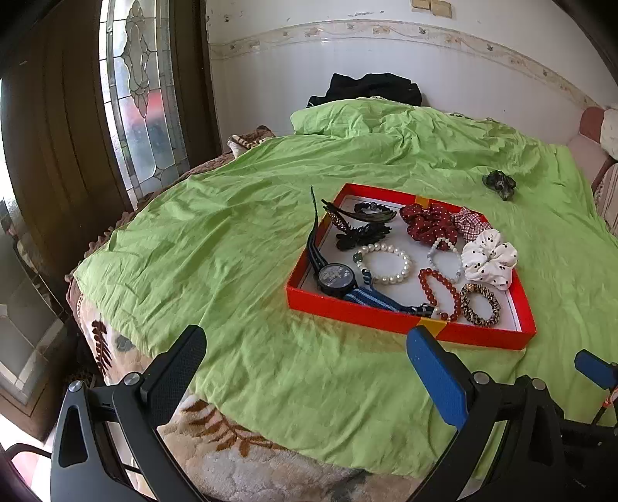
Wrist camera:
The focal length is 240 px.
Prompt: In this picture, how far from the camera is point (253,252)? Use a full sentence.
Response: Looking through the camera, point (253,252) is about 288 millimeters away.

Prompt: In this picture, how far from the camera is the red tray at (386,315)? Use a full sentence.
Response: Looking through the camera, the red tray at (386,315) is about 188 millimeters away.

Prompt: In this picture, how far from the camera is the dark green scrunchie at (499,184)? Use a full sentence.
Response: Looking through the camera, the dark green scrunchie at (499,184) is about 442 millimeters away.

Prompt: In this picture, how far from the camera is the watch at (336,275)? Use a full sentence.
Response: Looking through the camera, the watch at (336,275) is about 244 millimeters away.

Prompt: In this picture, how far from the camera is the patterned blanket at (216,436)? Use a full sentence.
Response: Looking through the camera, the patterned blanket at (216,436) is about 147 millimeters away.

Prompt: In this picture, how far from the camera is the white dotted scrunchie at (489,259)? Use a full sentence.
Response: Looking through the camera, the white dotted scrunchie at (489,259) is about 230 millimeters away.

